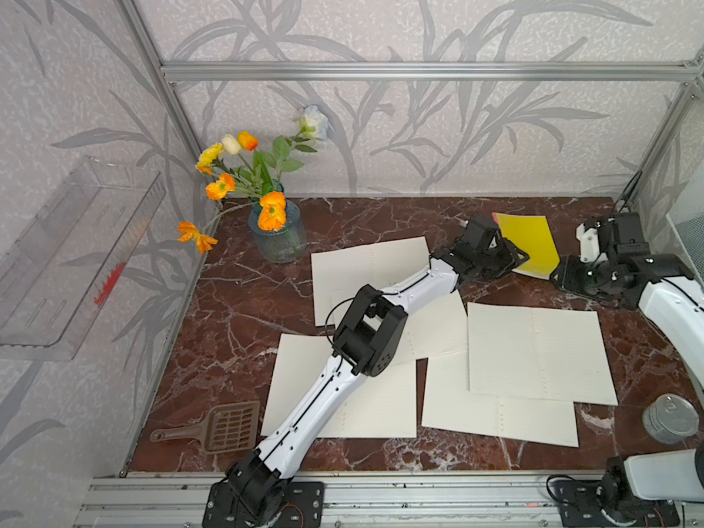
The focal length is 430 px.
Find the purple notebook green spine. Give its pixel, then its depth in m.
(545, 353), 0.929 m
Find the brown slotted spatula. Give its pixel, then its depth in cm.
(248, 414), 84.7 cm
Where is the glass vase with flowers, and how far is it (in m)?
(243, 170), 0.959 m
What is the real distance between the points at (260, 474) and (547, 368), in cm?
58.2
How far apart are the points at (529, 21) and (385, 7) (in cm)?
30.3
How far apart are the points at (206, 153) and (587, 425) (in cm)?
94.8
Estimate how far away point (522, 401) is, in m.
0.87
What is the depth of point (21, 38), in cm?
64.5
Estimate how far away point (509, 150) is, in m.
1.17
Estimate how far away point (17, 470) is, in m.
0.64
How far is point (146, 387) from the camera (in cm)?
93.9
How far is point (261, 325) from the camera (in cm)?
97.9
